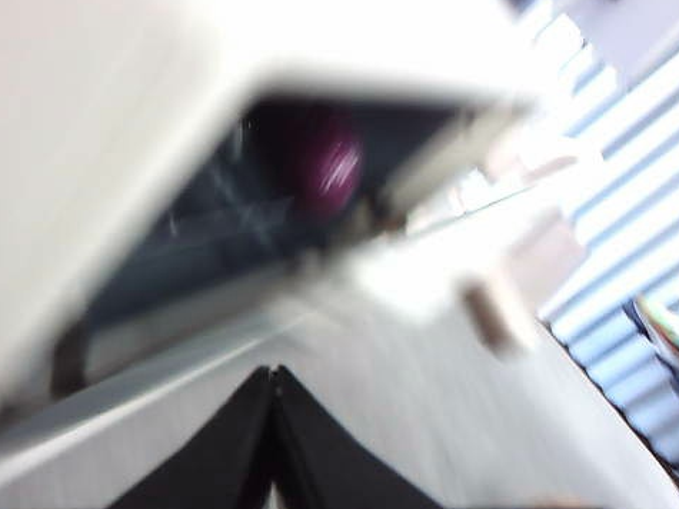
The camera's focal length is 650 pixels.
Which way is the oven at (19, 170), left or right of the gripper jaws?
left

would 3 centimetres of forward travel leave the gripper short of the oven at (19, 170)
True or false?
false

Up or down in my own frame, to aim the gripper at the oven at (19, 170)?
up

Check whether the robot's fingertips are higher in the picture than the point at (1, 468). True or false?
true

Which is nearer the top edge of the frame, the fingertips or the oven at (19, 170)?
the oven at (19, 170)

